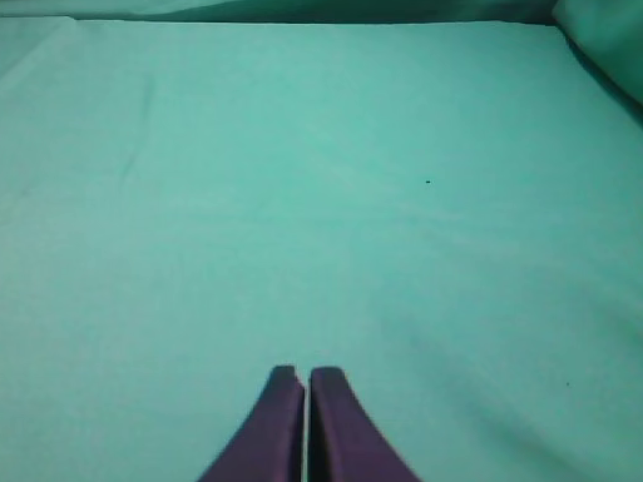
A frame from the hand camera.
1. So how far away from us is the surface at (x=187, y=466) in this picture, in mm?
255 mm
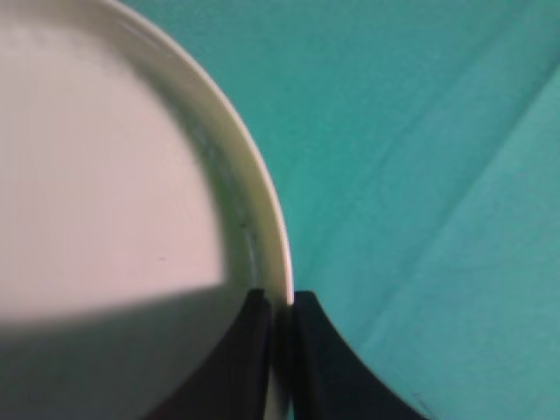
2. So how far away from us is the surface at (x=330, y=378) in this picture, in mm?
75 mm
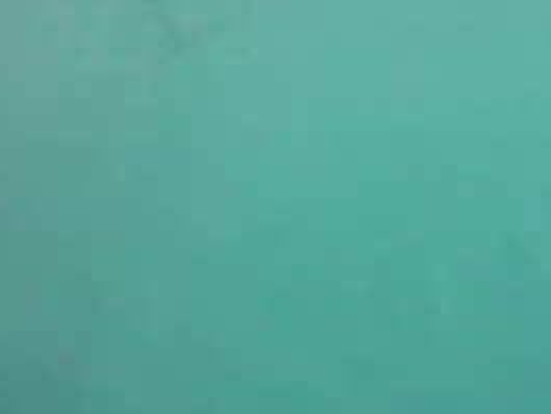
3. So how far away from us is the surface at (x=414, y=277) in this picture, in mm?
324 mm
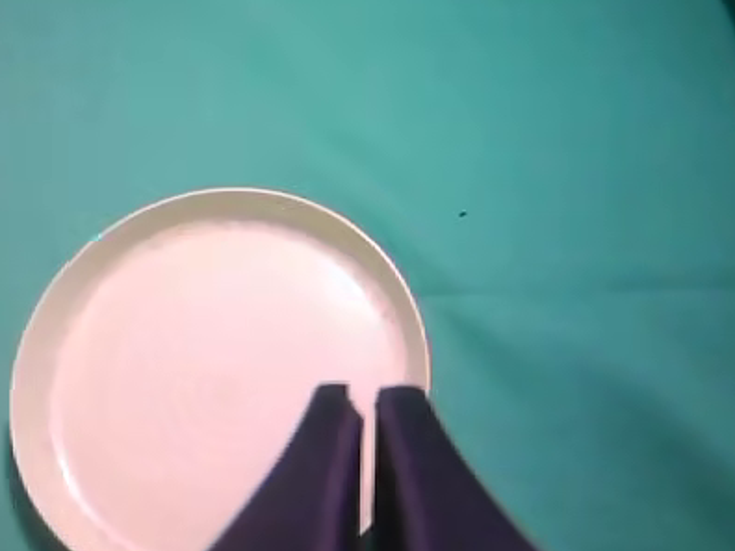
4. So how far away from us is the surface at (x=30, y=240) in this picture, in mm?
465 mm
